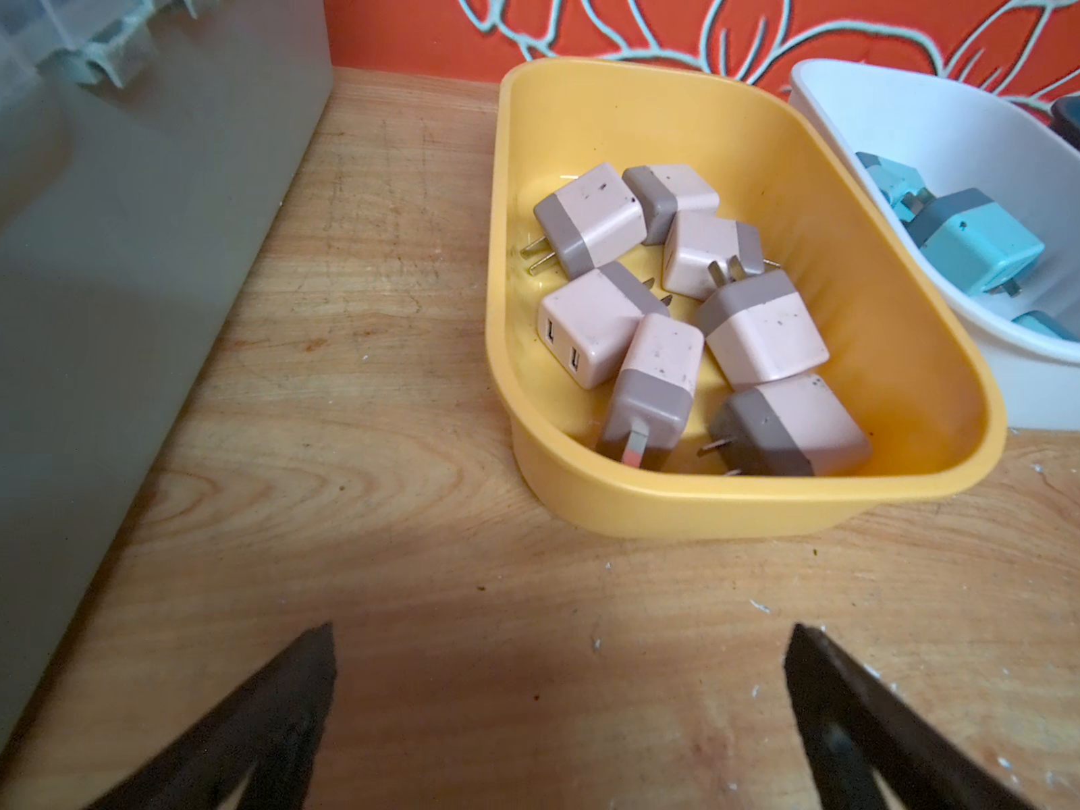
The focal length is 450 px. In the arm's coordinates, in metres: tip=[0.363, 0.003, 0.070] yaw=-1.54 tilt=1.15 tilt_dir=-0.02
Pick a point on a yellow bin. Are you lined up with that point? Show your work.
Yellow bin: pixel (742, 495)
Spot straight below the gripper: (535, 689)
Offset right in the picture ~ 0.045 m
Offset up in the picture ~ 0.032 m
Picture right, in the arm's axes = (cos(yaw), sin(yaw)) = (cos(-1.54), sin(-1.54)) = (0.031, -1.000)
Picture up, in the arm's axes = (-sin(yaw), cos(yaw)) = (1.000, 0.031)
Move = offset right * picture right + offset up * picture up = 0.045 * (0.031, -1.000) + 0.032 * (1.000, 0.031) = (0.033, -0.044) m
New position = tip + move = (0.363, 0.003) + (0.033, -0.044) = (0.396, -0.041) m
Distance to move = sqrt(0.033**2 + (-0.044)**2) = 0.055 m
Lined up (within 0.02 m)? 0.055 >= 0.02, so no
